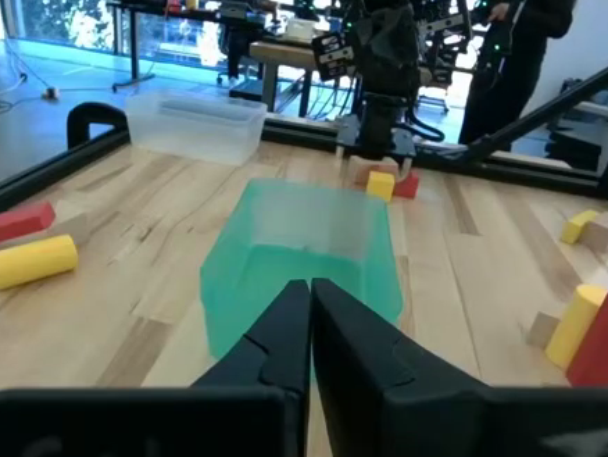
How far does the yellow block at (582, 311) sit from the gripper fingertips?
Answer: about 11.8 inches
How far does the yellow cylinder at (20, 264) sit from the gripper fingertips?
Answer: about 12.0 inches
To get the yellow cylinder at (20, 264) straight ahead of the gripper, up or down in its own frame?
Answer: down
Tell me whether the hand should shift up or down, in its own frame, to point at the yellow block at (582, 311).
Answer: down
